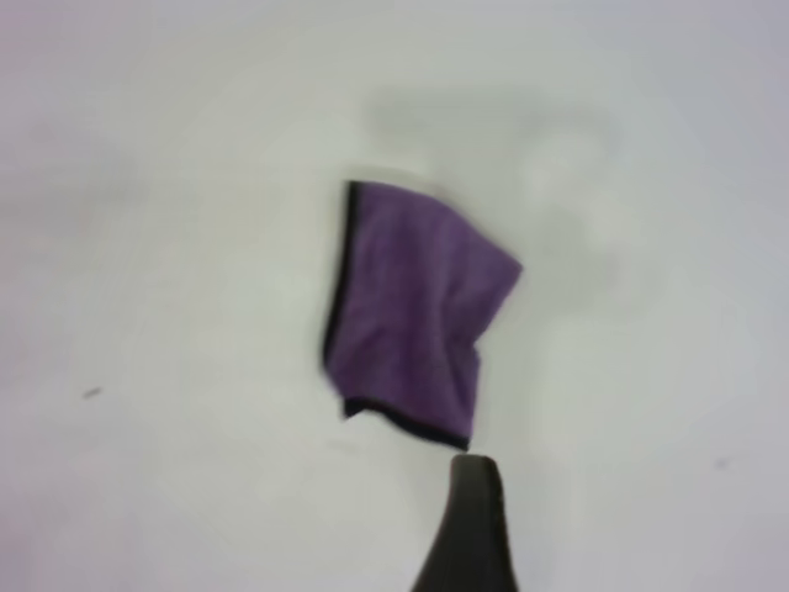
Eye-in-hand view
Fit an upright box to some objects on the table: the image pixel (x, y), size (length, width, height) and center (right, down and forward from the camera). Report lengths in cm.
purple cloth: [418, 286]; [13.0, 9.7, 1.9]; [1.0, 1.2, 41.1] cm

